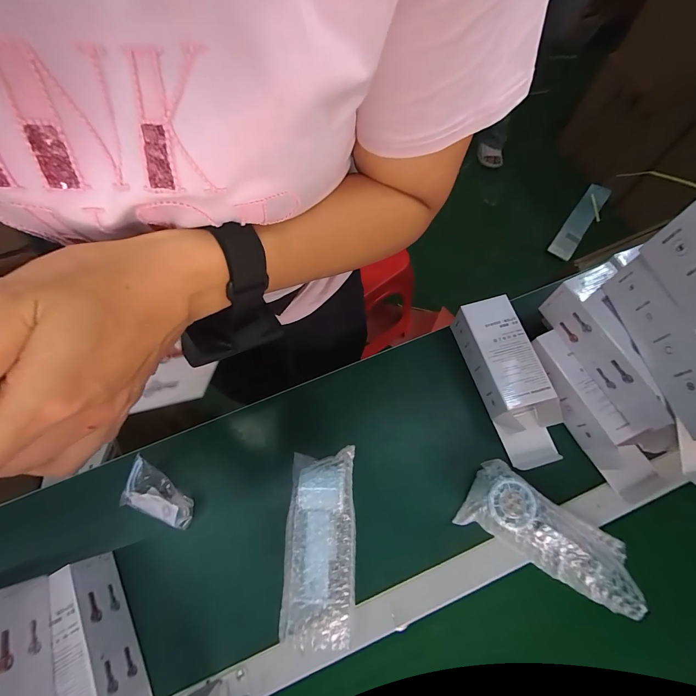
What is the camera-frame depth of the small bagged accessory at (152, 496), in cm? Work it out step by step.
Edge pixels: (127, 479), (193, 508)
Actual size across the line of sight ≈ 9.7 cm
Size in the image = √((193 - 127)² + (508 - 479)²) = 72 px
Focal length ≈ 330 px
Depth = focal length · actual size / size in the image = 330 · 9.7 / 72 = 44.5 cm
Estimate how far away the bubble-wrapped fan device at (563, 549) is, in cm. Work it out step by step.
Edge pixels: (461, 506), (648, 610)
Actual size across the line of sight ≈ 26.0 cm
Size in the image = √((648 - 461)² + (610 - 506)²) = 214 px
Depth = focal length · actual size / size in the image = 330 · 26.0 / 214 = 40.1 cm
